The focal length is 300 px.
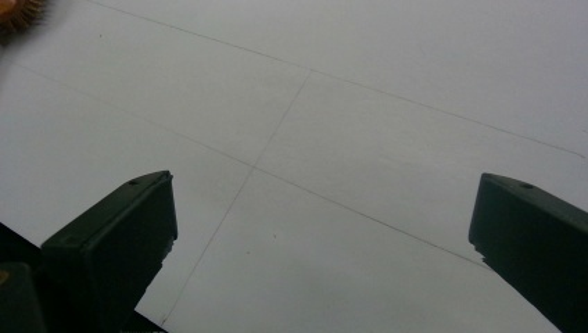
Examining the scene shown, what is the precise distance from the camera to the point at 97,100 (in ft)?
0.80

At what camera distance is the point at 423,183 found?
7.56 inches

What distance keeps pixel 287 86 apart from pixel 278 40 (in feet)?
0.16

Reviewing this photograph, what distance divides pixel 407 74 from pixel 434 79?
0.067 ft

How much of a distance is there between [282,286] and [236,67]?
0.562 ft

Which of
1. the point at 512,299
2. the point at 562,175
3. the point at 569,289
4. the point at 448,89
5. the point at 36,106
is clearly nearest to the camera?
the point at 569,289

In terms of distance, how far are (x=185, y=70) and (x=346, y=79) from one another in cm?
13.2

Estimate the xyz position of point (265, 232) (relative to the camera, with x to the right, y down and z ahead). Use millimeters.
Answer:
(-17, 41, 188)

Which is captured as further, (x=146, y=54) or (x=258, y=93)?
(x=146, y=54)

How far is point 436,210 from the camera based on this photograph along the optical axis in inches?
7.26

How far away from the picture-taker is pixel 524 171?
0.622 ft

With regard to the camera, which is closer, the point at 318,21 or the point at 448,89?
the point at 448,89

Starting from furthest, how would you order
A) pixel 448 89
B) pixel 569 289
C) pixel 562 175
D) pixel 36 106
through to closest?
pixel 36 106, pixel 448 89, pixel 562 175, pixel 569 289

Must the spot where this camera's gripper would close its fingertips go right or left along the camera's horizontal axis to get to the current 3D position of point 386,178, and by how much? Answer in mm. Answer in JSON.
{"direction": "right", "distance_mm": 51}

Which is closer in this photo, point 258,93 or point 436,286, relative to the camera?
point 436,286

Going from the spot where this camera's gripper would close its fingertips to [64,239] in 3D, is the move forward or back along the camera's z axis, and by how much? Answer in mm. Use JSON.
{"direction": "back", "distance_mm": 52}

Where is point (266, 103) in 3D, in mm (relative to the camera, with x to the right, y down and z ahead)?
(-20, -47, 228)

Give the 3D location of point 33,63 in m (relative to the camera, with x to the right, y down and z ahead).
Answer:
(-0.234, -0.093, 0.270)

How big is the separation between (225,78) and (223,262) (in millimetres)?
143

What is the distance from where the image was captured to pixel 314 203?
193 mm

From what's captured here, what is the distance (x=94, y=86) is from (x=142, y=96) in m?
0.05

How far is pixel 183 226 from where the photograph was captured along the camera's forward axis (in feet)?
0.64

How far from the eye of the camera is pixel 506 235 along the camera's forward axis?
7.6cm

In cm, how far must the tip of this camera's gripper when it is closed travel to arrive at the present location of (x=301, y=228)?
8.1

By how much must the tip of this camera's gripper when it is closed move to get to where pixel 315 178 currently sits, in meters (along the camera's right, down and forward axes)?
(0.006, 0.001, 0.087)

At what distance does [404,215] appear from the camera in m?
0.18

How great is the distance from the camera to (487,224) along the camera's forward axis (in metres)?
0.08
